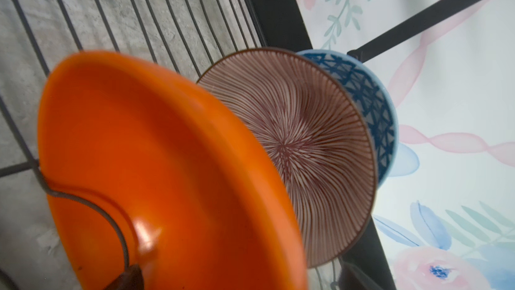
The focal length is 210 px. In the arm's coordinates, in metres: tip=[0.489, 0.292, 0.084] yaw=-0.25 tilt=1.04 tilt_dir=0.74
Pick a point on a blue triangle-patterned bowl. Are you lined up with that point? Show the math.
Blue triangle-patterned bowl: at (368, 92)
Going straight down, the gripper lands at: (172, 264)
Offset right in the picture ≈ 0.061 m
Offset up in the picture ≈ 0.093 m
Picture right, in the arm's axes = (cos(yaw), sin(yaw)) = (cos(-0.25), sin(-0.25)) = (0.969, -0.247)
Picture up, in the arm's axes = (-sin(yaw), cos(yaw)) = (0.247, 0.969)
Move = offset right * picture right + offset up * picture up = 0.061 * (0.969, -0.247) + 0.093 * (0.247, 0.969) = (0.082, 0.075) m
New position = tip + move = (0.489, 0.292) + (0.082, 0.075) = (0.571, 0.367) m
Length of the move = sqrt(0.082^2 + 0.075^2) = 0.111 m
Lined up (within 0.02 m)? 0.111 >= 0.02, so no
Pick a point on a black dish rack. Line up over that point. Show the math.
Black dish rack: at (267, 21)
Going straight down, the gripper lands at: (172, 264)
Offset right in the picture ≈ 0.062 m
Offset up in the picture ≈ 0.217 m
Picture right, in the arm's axes = (cos(yaw), sin(yaw)) = (cos(-0.25), sin(-0.25)) = (0.969, -0.247)
Picture up, in the arm's axes = (-sin(yaw), cos(yaw)) = (0.247, 0.969)
Move = offset right * picture right + offset up * picture up = 0.062 * (0.969, -0.247) + 0.217 * (0.247, 0.969) = (0.114, 0.195) m
New position = tip + move = (0.489, 0.292) + (0.114, 0.195) = (0.603, 0.487) m
Length of the move = sqrt(0.114^2 + 0.195^2) = 0.226 m
Lined up already (within 0.02 m)? 0.226 >= 0.02, so no
